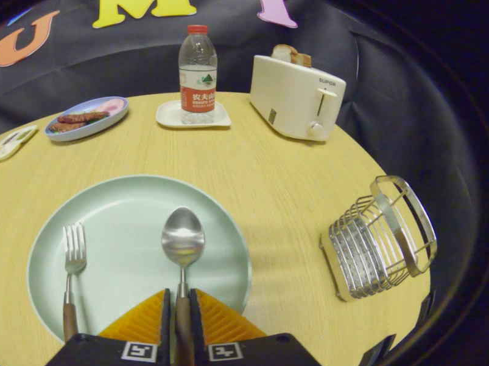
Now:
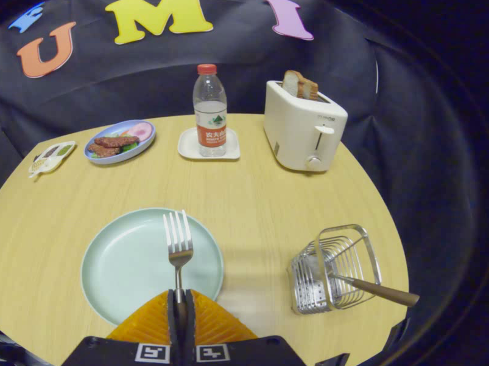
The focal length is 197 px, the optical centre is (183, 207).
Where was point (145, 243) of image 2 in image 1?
[126, 223]
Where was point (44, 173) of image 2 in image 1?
[0, 160]
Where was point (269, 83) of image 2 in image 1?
[257, 56]
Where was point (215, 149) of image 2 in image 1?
[202, 117]
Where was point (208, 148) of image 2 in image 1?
[194, 115]
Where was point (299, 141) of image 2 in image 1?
[299, 106]
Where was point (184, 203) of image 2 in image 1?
[170, 173]
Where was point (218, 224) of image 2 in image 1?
[221, 195]
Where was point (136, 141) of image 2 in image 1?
[106, 115]
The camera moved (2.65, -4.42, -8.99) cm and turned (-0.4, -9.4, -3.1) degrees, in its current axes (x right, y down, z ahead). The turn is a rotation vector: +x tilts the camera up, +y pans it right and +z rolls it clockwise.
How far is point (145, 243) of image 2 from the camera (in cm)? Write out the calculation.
Match in image 1: (126, 223)
Lens distortion: too large to triangulate
Estimated depth ≈ 29.1 cm
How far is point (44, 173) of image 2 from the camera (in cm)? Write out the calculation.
Match in image 1: (0, 160)
Lens distortion: too large to triangulate
Estimated depth ≈ 49.0 cm
